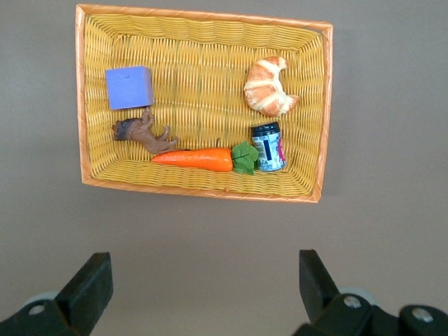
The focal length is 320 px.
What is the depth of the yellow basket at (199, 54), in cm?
49.9
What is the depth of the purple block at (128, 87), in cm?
49.9
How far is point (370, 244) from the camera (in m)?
0.593
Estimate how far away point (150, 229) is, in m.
0.592
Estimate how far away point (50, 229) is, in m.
0.595
